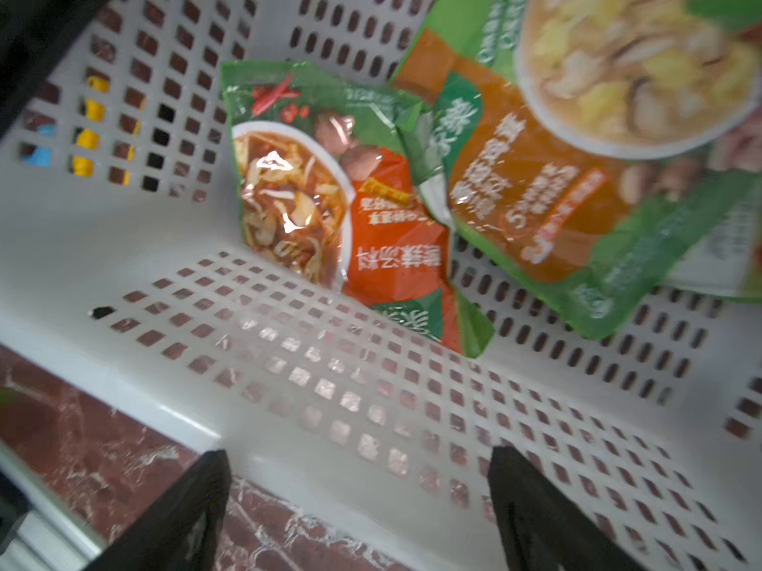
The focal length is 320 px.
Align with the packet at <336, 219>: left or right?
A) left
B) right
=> A
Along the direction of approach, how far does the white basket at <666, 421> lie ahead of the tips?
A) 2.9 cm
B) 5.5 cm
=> B
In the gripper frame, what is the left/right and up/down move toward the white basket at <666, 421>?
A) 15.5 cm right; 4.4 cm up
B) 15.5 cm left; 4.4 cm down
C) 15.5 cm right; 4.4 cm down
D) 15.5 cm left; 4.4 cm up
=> C
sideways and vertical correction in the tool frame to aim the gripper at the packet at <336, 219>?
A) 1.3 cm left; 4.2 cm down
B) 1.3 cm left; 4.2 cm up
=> B
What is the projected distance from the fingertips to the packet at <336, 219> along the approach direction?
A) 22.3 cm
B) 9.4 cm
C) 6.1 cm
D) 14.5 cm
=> B
